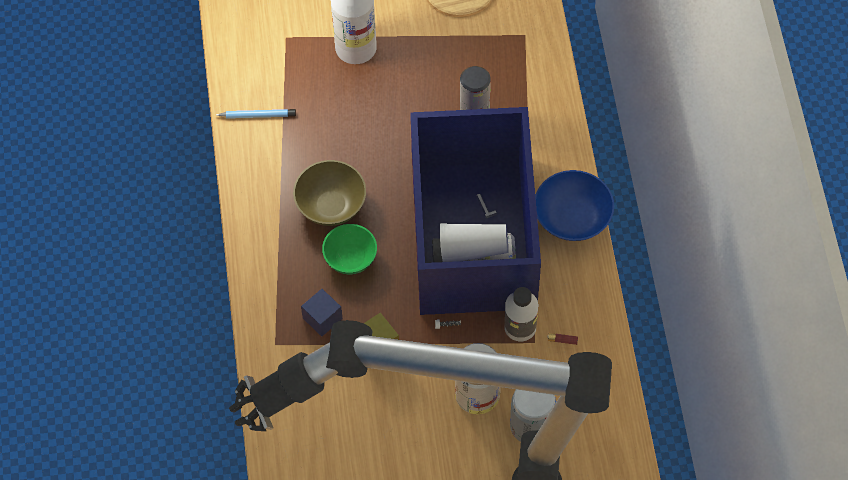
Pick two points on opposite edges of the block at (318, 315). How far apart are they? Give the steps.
Real size ≈ 5.9 cm
Edges: (309, 324), (334, 300)
Size in the image = sqrt((334 - 309)^2 + (324 - 300)^2) = 35 px
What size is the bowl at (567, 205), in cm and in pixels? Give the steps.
Real size ≈ 13.3 cm
Edges: (536, 205), (613, 205)
Size in the image = 613 - 536 = 77 px
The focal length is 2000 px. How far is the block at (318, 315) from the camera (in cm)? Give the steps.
Distance = focal length * real size / size in the image = 2000 * 5.9 / 35 = 337.1 cm
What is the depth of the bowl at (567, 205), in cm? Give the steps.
Distance = focal length * real size / size in the image = 2000 * 13.3 / 77 = 345.5 cm
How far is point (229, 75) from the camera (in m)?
3.644
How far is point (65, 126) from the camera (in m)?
4.531
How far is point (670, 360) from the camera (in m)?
4.241
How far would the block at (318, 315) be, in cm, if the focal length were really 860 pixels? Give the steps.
Distance = focal length * real size / size in the image = 860 * 5.9 / 35 = 145.0 cm
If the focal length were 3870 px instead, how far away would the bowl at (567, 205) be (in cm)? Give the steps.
Distance = focal length * real size / size in the image = 3870 * 13.3 / 77 = 668.5 cm
